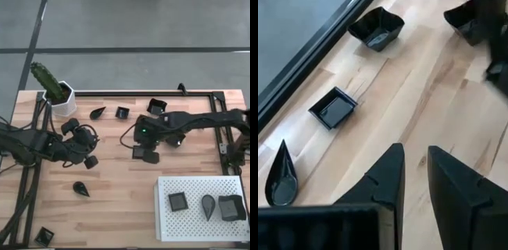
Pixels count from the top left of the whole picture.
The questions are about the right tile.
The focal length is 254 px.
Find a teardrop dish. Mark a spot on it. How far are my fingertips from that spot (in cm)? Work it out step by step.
Where the fingertips would meet: pixel (417, 155), depth ≈ 11.0 cm
Teardrop dish: pixel (280, 179), depth ≈ 36.7 cm
Ahead = object depth − fingertip depth = 36.7 − 11.0 = 25.7 cm
Right of the fingertips ≈ -17.5 cm
Down from the fingertips ≈ 8.0 cm
Total distance = √(ahead² + right² + down²) = √(25.7² + (-17.5)² + 8.0²) = 32.1 cm
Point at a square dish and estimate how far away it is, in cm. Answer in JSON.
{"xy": [332, 108], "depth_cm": 42.5}
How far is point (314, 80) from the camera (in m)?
0.48
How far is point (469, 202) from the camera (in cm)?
6.2
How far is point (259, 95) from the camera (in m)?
1.79
